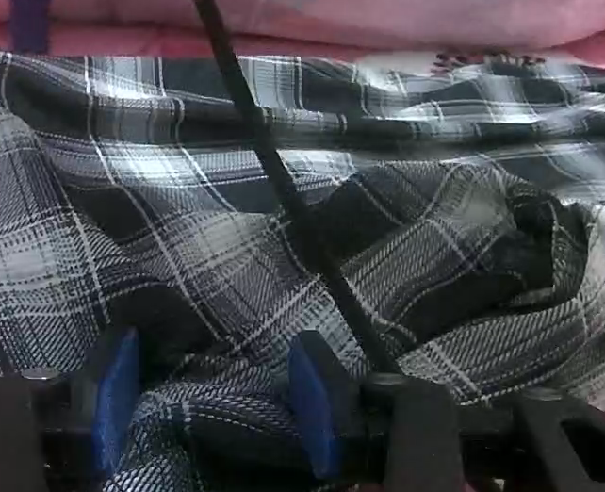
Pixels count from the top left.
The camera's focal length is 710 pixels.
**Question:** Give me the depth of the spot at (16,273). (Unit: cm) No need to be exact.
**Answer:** 16 cm

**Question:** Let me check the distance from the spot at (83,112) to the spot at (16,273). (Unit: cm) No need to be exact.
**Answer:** 10 cm

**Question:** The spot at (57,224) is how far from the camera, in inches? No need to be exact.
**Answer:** 7 in

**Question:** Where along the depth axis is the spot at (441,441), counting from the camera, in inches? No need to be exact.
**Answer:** 4 in

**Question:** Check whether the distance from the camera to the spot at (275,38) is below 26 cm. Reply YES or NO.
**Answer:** NO

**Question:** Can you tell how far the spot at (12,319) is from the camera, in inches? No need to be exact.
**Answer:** 6 in

